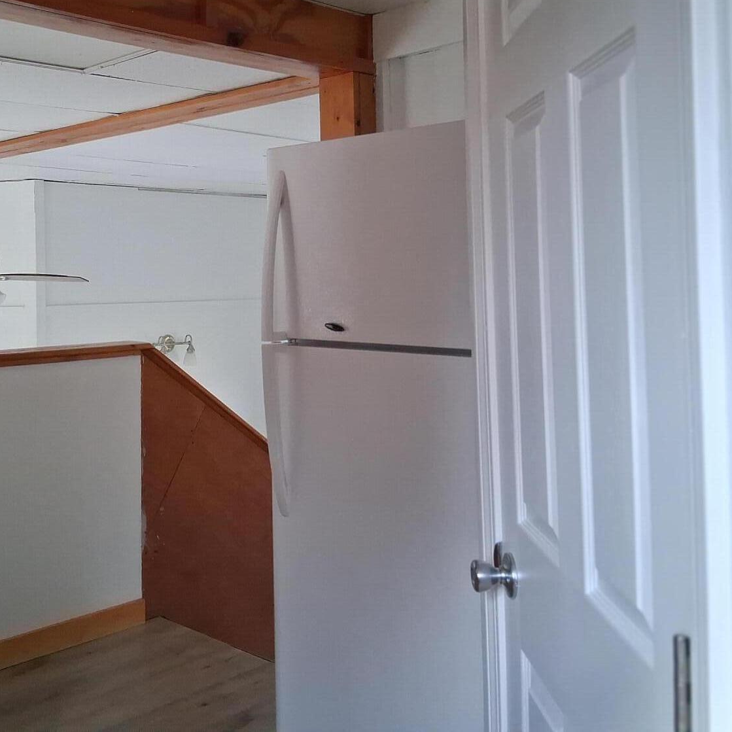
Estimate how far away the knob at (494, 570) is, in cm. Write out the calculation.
Edge pixels: (496, 543), (512, 597)
True size ≈ 8.6 cm
Size in the image = √((512 - 496)² + (597 - 543)²) = 56 px
Focal length ≈ 980 px
Distance from the camera = focal length × true size / size in the image = 980 × 8.6 / 56 = 150.5 cm
